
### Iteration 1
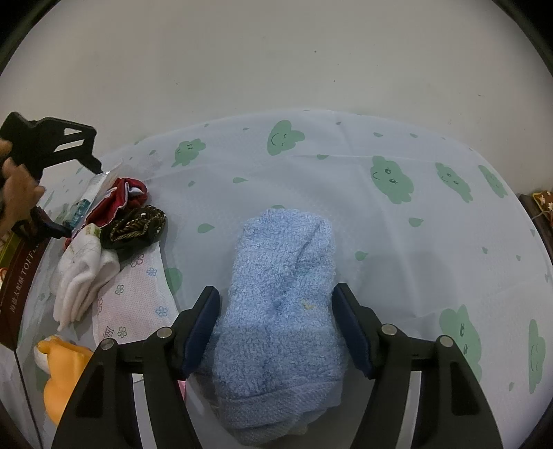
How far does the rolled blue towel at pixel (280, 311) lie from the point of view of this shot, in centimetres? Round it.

Depth: 10 cm.


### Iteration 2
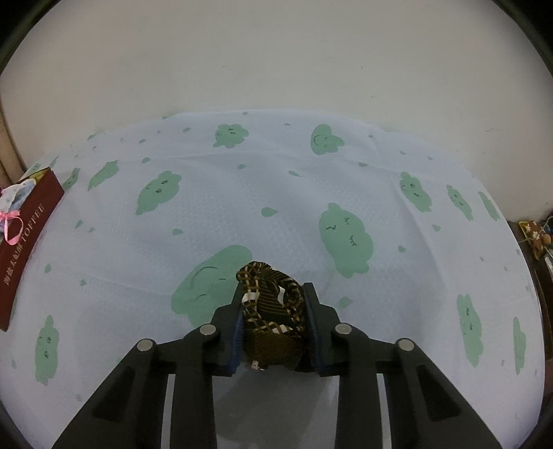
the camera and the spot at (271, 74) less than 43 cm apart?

yep

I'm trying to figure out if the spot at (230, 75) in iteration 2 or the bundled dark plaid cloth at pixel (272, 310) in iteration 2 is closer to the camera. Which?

the bundled dark plaid cloth at pixel (272, 310) in iteration 2

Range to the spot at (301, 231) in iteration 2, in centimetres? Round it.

Depth: 17 cm.

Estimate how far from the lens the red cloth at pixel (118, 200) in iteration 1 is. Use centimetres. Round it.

Somewhere near 16 cm.

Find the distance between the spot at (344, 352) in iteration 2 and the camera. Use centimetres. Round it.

7 cm.

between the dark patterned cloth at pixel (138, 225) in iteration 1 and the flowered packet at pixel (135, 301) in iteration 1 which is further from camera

The dark patterned cloth is deeper.

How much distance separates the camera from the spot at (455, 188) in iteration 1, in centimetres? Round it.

It's roughly 17 cm from the lens.

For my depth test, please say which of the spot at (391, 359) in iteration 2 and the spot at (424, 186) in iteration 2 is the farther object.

Farther: the spot at (424, 186) in iteration 2

